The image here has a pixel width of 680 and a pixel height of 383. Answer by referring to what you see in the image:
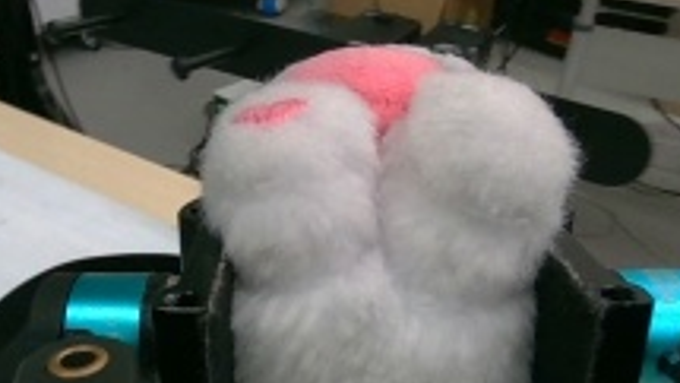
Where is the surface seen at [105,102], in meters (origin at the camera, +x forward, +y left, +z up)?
(2.150, 0.744, 0.280)

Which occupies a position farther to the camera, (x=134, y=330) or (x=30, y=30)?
(x=30, y=30)

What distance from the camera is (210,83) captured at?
2.347 m

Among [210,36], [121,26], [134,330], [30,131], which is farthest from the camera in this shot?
[30,131]

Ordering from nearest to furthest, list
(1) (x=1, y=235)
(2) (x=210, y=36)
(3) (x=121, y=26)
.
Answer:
(2) (x=210, y=36)
(3) (x=121, y=26)
(1) (x=1, y=235)

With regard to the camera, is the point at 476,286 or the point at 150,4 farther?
the point at 150,4

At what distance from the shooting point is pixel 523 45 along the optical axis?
2.932m

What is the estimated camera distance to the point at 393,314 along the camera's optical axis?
0.250 ft

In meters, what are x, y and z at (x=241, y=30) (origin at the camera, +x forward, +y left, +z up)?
(0.275, 0.040, 0.064)

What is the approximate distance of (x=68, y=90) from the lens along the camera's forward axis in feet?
7.178

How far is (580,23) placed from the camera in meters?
1.674

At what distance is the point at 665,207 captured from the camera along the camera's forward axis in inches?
74.16

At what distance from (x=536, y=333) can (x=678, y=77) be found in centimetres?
183.9

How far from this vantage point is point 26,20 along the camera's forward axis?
139.6 centimetres

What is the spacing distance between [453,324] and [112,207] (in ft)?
1.480

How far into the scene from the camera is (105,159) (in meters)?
0.584

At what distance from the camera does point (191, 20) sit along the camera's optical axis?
0.286 metres

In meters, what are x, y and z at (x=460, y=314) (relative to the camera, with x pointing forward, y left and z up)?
(0.079, -0.014, -0.014)

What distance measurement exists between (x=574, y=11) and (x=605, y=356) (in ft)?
9.486

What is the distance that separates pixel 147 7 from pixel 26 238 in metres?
0.231

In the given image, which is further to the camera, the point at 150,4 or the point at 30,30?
the point at 30,30

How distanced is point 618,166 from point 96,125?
1984 millimetres

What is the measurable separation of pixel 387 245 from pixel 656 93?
6.171ft
